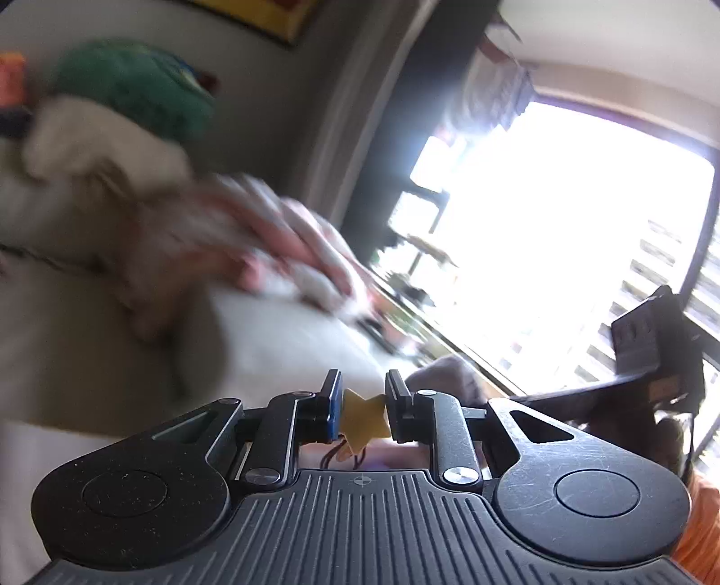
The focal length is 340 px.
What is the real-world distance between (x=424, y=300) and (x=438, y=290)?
0.23 metres

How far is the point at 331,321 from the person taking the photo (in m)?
0.54

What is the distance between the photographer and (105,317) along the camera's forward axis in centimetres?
52.5

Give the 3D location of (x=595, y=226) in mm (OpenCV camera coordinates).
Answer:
(1662, -512, 1947)

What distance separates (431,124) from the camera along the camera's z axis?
94.2 cm

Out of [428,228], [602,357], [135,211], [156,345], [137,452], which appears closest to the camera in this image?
[137,452]

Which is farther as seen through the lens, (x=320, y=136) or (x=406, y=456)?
(x=320, y=136)

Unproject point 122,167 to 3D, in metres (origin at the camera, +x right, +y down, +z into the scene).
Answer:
(-0.521, -0.286, 0.561)

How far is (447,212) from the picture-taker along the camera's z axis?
2707mm

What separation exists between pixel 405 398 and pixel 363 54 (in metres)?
0.87

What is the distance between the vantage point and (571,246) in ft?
6.81

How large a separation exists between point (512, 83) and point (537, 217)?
42.24 inches

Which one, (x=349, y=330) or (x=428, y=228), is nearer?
(x=349, y=330)

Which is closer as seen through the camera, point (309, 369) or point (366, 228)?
point (309, 369)

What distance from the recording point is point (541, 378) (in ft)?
7.02

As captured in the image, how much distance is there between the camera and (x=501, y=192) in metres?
2.41

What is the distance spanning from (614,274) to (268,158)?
224.3 cm

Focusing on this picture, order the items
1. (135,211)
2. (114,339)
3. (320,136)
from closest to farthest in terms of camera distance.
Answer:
1. (114,339)
2. (135,211)
3. (320,136)

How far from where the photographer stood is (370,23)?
25.84 inches

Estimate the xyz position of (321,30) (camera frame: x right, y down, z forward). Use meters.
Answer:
(-0.133, -0.906, 0.871)

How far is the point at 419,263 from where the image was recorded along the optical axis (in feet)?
9.11

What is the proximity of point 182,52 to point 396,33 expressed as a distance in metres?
0.62

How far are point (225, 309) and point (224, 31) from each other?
92.2 centimetres
